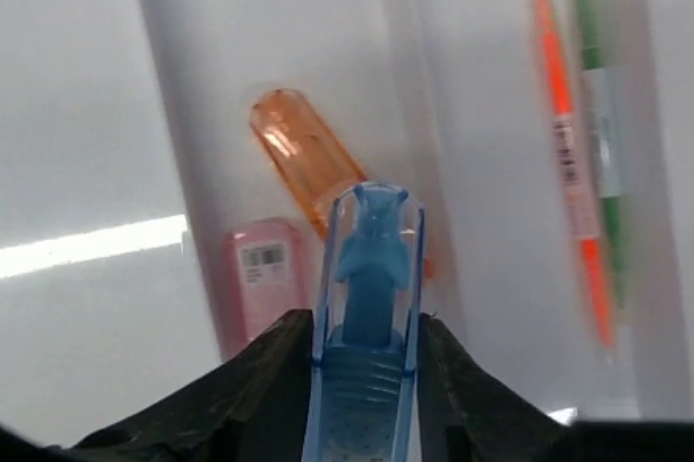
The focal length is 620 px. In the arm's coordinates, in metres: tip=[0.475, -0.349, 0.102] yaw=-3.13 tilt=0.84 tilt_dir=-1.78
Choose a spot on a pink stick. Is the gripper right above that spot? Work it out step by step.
Pink stick: at (261, 284)
Where the gripper would land: (361, 327)
Offset right in the picture ≈ -0.021 m
Offset up in the picture ≈ 0.003 m
Picture right, in the arm's axes = (cos(yaw), sin(yaw)) = (cos(-3.13), sin(-3.13)) = (-1.000, -0.012)
Picture up, in the arm's axes = (-sin(yaw), cos(yaw)) = (0.012, -1.000)
Move = offset right * picture right + offset up * picture up = -0.021 * (-1.000, -0.012) + 0.003 * (0.012, -1.000) = (0.021, -0.003) m
Goal = tip + move = (0.475, -0.349) + (0.021, -0.003) = (0.496, -0.352) m
Length of the move = sqrt(0.021^2 + (-0.003)^2) = 0.021 m
Lined up (within 0.02 m)? 0.021 >= 0.02, so no
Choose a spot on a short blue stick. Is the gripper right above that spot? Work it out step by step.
Short blue stick: at (368, 253)
Where the gripper would land: (361, 327)
Offset right in the picture ≈ -0.001 m
Offset up in the picture ≈ 0.018 m
Picture right, in the arm's axes = (cos(yaw), sin(yaw)) = (cos(-3.13), sin(-3.13)) = (-1.000, -0.012)
Picture up, in the arm's axes = (-sin(yaw), cos(yaw)) = (0.012, -1.000)
Move = offset right * picture right + offset up * picture up = -0.001 * (-1.000, -0.012) + 0.018 * (0.012, -1.000) = (0.001, -0.018) m
Goal = tip + move = (0.475, -0.349) + (0.001, -0.018) = (0.476, -0.367) m
Length of the move = sqrt(0.001^2 + (-0.018)^2) = 0.018 m
Lined up (within 0.02 m)? 0.018 < 0.02, so yes
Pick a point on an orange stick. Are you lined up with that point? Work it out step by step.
Orange stick: at (305, 155)
Where the gripper would land: (361, 327)
Offset right in the picture ≈ -0.006 m
Offset up in the picture ≈ 0.047 m
Picture right, in the arm's axes = (cos(yaw), sin(yaw)) = (cos(-3.13), sin(-3.13)) = (-1.000, -0.012)
Picture up, in the arm's axes = (-sin(yaw), cos(yaw)) = (0.012, -1.000)
Move = offset right * picture right + offset up * picture up = -0.006 * (-1.000, -0.012) + 0.047 * (0.012, -1.000) = (0.007, -0.047) m
Goal = tip + move = (0.475, -0.349) + (0.007, -0.047) = (0.482, -0.396) m
Length of the move = sqrt(0.007^2 + (-0.047)^2) = 0.048 m
Lined up (within 0.02 m)? 0.048 >= 0.02, so no
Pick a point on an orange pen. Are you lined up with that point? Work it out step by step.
Orange pen: at (563, 126)
Where the gripper would land: (361, 327)
Offset right in the picture ≈ 0.092 m
Offset up in the picture ≈ 0.061 m
Picture right, in the arm's axes = (cos(yaw), sin(yaw)) = (cos(-3.13), sin(-3.13)) = (-1.000, -0.012)
Picture up, in the arm's axes = (-sin(yaw), cos(yaw)) = (0.012, -1.000)
Move = offset right * picture right + offset up * picture up = 0.092 * (-1.000, -0.012) + 0.061 * (0.012, -1.000) = (-0.091, -0.062) m
Goal = tip + move = (0.475, -0.349) + (-0.091, -0.062) = (0.384, -0.411) m
Length of the move = sqrt((-0.091)^2 + (-0.062)^2) = 0.110 m
Lined up (within 0.02 m)? 0.110 >= 0.02, so no
